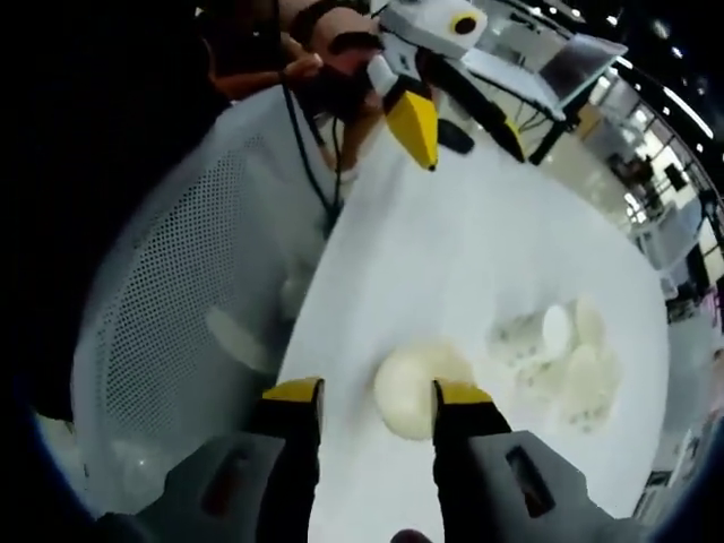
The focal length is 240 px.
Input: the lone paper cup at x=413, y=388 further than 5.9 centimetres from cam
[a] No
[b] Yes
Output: b
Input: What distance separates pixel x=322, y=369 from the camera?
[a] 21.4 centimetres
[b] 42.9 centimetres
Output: a
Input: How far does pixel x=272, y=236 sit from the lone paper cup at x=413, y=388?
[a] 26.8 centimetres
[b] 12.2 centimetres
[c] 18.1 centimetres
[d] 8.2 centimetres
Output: c
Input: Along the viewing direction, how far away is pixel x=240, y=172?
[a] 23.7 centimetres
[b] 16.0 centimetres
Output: b
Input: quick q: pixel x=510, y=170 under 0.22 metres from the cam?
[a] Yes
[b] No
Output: b
